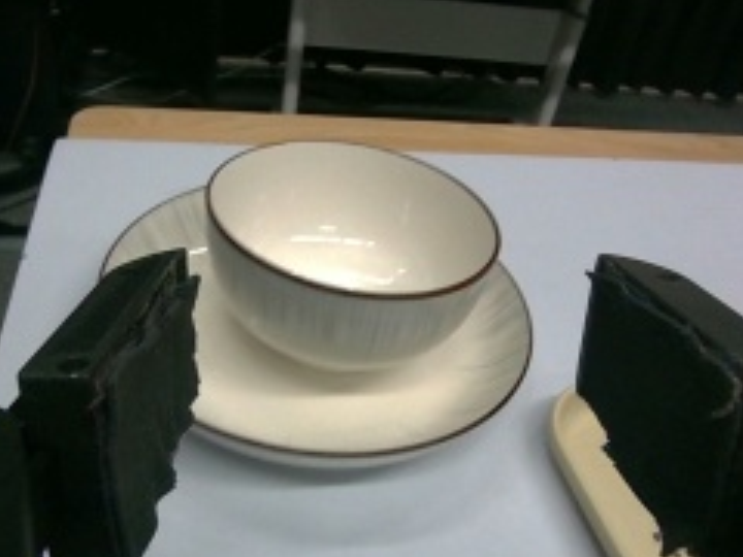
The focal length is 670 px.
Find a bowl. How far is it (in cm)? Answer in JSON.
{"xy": [354, 236], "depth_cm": 31.7}
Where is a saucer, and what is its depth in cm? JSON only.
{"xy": [308, 416], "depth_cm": 25.6}
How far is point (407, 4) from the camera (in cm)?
173.2
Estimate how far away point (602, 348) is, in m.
0.097
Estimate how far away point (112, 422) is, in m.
0.072
